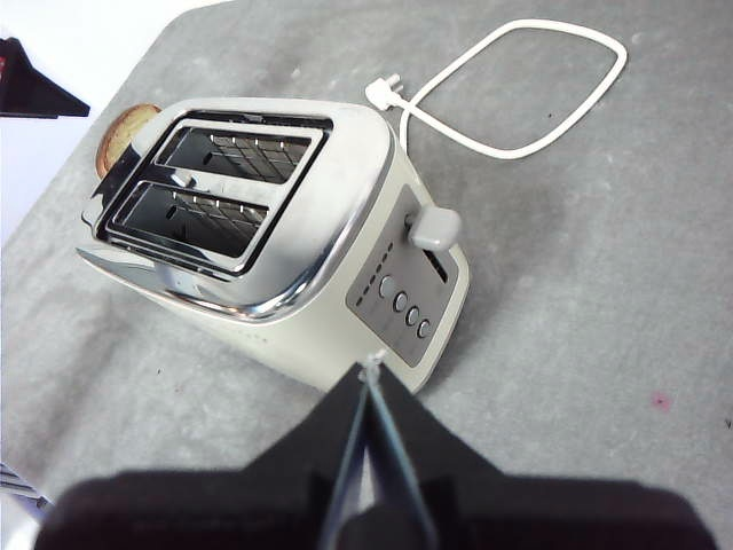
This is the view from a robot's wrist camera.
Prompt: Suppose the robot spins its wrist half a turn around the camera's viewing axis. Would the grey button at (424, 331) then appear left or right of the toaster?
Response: left

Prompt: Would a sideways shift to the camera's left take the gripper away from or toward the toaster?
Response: toward

